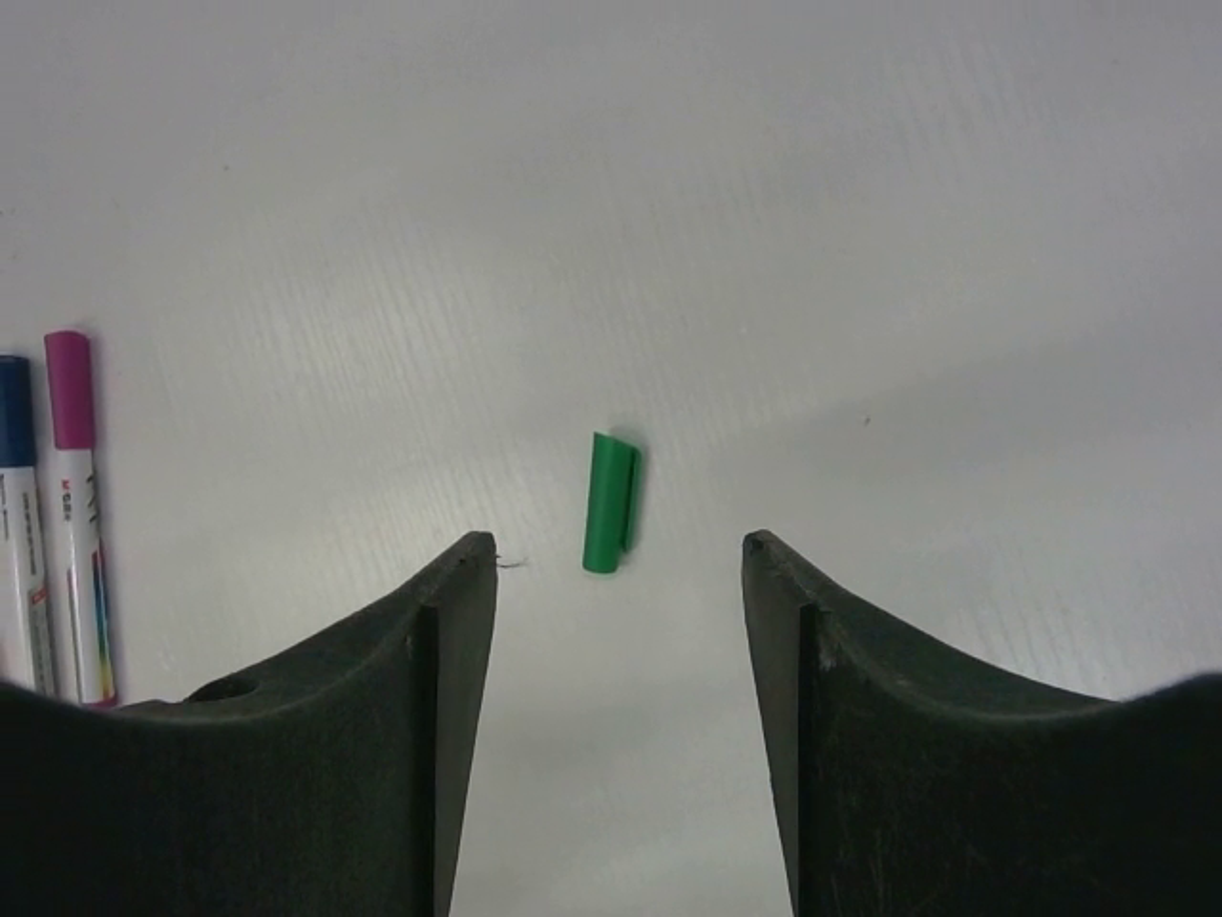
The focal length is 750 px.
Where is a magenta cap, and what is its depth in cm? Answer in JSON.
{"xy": [69, 367], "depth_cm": 26.4}
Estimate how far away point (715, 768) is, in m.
0.232
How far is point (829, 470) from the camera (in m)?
0.218
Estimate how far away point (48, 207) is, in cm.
27.0
